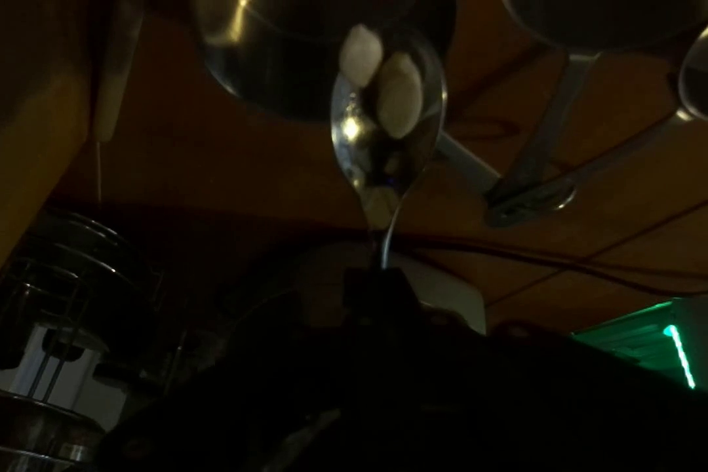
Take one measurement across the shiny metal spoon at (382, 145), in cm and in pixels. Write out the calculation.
Actual size ~ 3.1 cm
Edge pixels: (331, 128), (428, 160)
Size in pixels = sqrt((428 - 331)**2 + (160 - 128)**2) = 102 px
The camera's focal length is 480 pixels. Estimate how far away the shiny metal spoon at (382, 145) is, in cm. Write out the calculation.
Depth = focal length * actual size / size in pixels = 480 * 3.1 / 102 = 14.6 cm
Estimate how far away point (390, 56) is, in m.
0.138
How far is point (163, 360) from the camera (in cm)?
54.5
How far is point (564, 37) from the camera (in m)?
0.152
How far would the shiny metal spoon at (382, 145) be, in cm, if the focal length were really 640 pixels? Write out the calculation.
Depth = focal length * actual size / size in pixels = 640 * 3.1 / 102 = 19.5 cm
